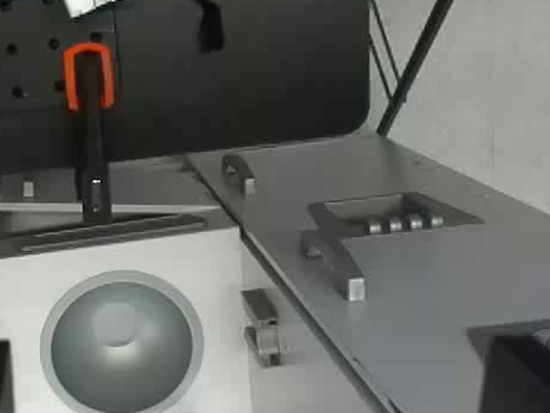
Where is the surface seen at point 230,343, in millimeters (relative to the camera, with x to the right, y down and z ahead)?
(-44, 136, 864)

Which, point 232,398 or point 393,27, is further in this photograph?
point 393,27

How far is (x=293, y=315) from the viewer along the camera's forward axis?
674mm

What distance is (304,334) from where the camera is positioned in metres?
0.648

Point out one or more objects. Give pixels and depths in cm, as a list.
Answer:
- flat white tabletop (2, 297): 80.5 cm

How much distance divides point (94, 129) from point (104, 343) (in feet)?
0.881

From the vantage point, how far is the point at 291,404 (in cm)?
71.3

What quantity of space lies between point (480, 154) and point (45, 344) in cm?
87.7

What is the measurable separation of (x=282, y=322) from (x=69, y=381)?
0.253 meters

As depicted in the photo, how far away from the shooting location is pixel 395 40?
4.684 feet

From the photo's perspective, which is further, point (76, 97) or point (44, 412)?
point (44, 412)

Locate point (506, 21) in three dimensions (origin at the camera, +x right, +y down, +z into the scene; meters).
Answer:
(0.340, -0.275, 1.445)

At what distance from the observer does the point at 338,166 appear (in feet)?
3.365

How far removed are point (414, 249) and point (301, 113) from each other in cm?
14.5

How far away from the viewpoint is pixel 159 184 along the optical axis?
3.200 feet

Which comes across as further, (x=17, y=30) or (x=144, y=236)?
(x=144, y=236)

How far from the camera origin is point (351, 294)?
25.41 inches

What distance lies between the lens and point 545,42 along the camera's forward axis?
4.809 feet
